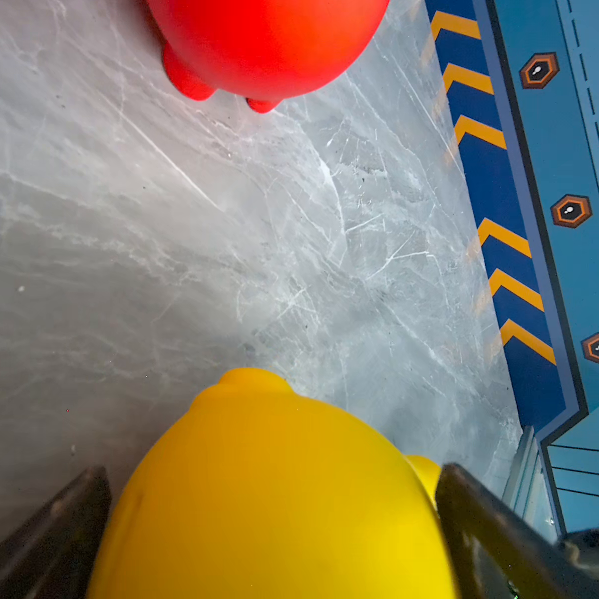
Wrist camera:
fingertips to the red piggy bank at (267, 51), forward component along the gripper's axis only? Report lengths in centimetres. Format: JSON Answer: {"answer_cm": 9.3}
